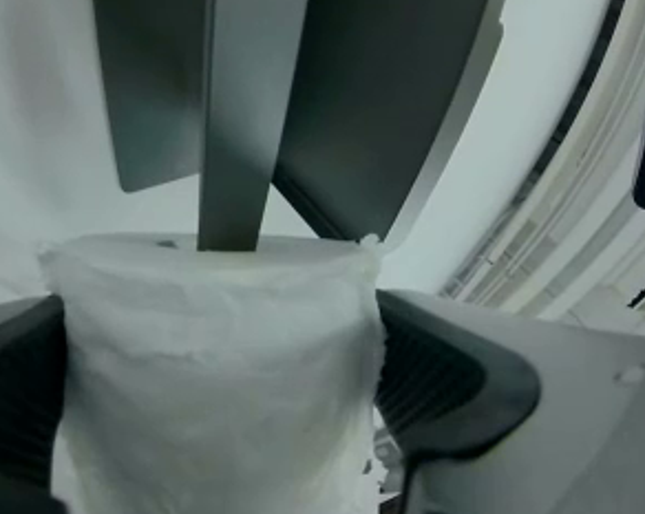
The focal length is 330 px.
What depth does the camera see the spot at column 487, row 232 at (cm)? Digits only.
157.0
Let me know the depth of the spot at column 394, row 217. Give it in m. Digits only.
0.142
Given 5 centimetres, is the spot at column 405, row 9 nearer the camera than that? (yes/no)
No.
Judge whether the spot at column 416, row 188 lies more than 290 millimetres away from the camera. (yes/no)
No.
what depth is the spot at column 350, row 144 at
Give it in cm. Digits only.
13.6
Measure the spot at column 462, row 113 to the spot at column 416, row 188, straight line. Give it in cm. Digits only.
3.3
